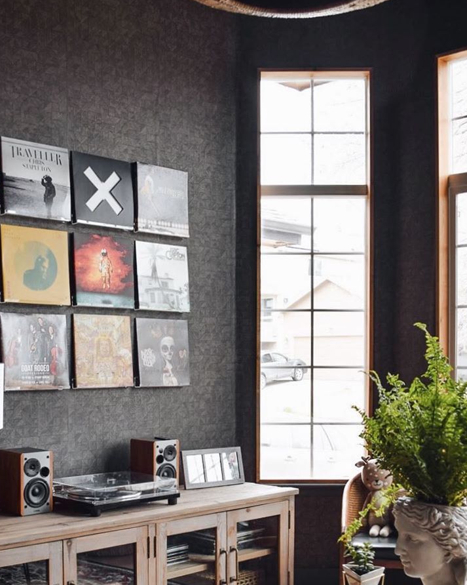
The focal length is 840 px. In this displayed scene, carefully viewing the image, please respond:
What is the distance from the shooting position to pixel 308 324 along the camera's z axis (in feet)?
16.0

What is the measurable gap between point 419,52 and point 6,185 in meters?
2.50

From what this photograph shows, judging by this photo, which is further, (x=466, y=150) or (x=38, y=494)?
(x=466, y=150)

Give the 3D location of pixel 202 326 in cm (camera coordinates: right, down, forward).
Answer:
(-18, 19, 472)

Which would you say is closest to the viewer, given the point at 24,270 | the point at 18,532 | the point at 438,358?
the point at 438,358

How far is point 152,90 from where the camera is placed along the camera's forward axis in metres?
4.57

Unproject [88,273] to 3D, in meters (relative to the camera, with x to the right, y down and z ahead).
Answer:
(-0.72, -0.10, 4.13)

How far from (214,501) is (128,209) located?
1.55m

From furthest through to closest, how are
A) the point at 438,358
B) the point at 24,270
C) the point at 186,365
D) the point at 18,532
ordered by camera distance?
the point at 186,365 → the point at 24,270 → the point at 18,532 → the point at 438,358

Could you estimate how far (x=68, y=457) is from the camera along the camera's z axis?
13.2ft

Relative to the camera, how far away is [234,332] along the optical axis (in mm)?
4885

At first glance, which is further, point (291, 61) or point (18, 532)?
point (291, 61)

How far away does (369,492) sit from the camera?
4.39m

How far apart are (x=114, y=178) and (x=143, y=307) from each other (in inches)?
27.0

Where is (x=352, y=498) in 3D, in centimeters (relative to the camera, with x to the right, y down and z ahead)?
(62, 108, 435)

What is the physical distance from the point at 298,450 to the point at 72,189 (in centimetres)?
197

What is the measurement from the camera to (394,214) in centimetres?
491

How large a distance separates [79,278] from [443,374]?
206cm

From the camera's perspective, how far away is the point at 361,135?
497cm

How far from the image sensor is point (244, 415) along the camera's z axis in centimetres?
483

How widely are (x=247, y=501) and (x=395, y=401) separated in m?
1.71

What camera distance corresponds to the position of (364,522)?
171 inches

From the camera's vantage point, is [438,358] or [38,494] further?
[38,494]
